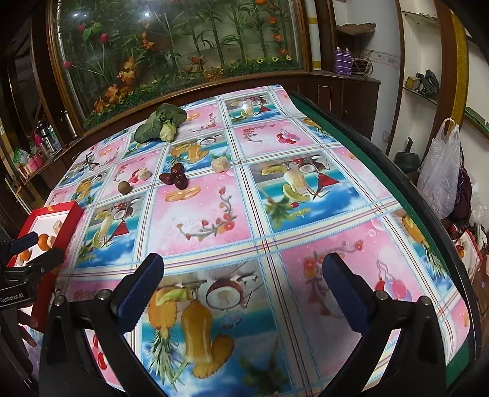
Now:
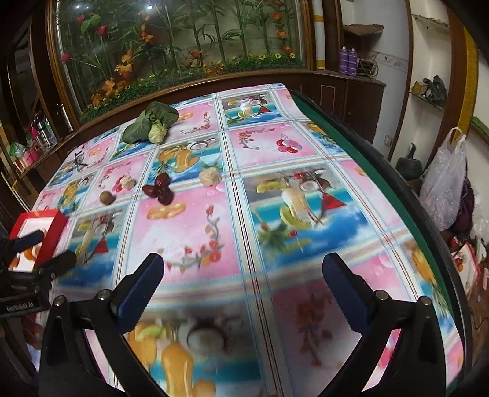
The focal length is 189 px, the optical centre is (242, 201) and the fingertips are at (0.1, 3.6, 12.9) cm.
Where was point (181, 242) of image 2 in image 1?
[198, 217]
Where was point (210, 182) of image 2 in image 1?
[221, 169]
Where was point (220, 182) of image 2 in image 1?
[230, 168]
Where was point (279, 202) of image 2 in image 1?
[282, 182]
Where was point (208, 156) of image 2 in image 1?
[217, 149]
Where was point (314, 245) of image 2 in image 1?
[314, 213]
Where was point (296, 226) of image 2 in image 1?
[297, 199]
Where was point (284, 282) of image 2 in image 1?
[290, 243]
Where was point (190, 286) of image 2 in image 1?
[208, 251]
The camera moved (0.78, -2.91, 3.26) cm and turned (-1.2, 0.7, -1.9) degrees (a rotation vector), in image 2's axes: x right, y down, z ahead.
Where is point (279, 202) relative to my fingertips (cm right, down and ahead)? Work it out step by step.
In image 1: (282, 182)
Lens distortion: small
Corrected for the turn = (282, 182) rotated by (1.2, -0.7, 1.9) degrees = (280, 179)
Shift in y = 179 - 202 = -23 px
Pixels from centre = 179 - 201 = -22 px
Depth = (focal length * move down - pixels from centre * move ahead) / shift = (189 * (-2.91) - (-22) * 3.26) / (-23) = (-549.99 - (-71.72)) / (-23) = -478.27 / (-23) = 20.8 cm
Right of the camera = (x - centre x) * depth / focal length = (279 - 242) * 20.8 / 189 = 4.1 cm
Down from the camera = (y - centre y) * depth / focal length = (202 - 201) * 20.8 / 189 = 0.1 cm
From the fingertips = (right, down, depth) - fingertips = (4.1, 0.1, 20.8) - (0.1, 3.6, 12.9) = (4.0, -3.5, 7.9) cm
Between the fingers? no
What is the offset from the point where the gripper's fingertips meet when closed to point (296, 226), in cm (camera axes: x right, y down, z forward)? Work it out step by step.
In image 1: (297, 199)
Lens distortion: small
Corrected for the turn = (297, 199) rotated by (1.2, -0.7, 1.9) degrees = (295, 197)
Shift in y = 197 - 226 = -29 px
Pixels from centre = 197 - 201 = -4 px
Depth = (focal length * move down - pixels from centre * move ahead) / shift = (189 * (-2.91) - (-4) * 3.26) / (-29) = (-549.99 - (-13.04)) / (-29) = -536.95 / (-29) = 18.5 cm
Right of the camera ≈ 5.5 cm
Down from the camera ≈ 2.6 cm
From the fingertips = (right, down, depth) - fingertips = (5.5, 2.6, 18.5) - (0.1, 3.6, 12.9) = (5.4, -1.0, 5.6) cm
Between the fingers? no
